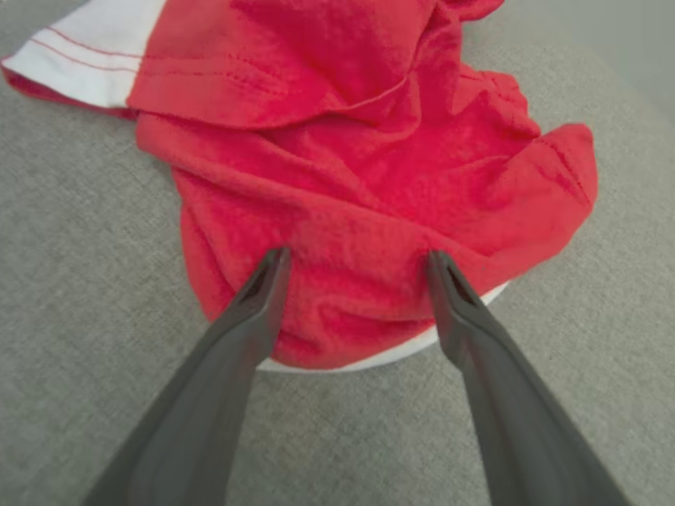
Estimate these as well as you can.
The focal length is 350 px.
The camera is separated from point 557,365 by 12.4 centimetres.
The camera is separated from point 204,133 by 9.6 centimetres.
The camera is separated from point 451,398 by 11.1 centimetres.
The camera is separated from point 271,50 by 9.3 centimetres.
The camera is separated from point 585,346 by 13.0 centimetres.
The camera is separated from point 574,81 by 20.3 centimetres.
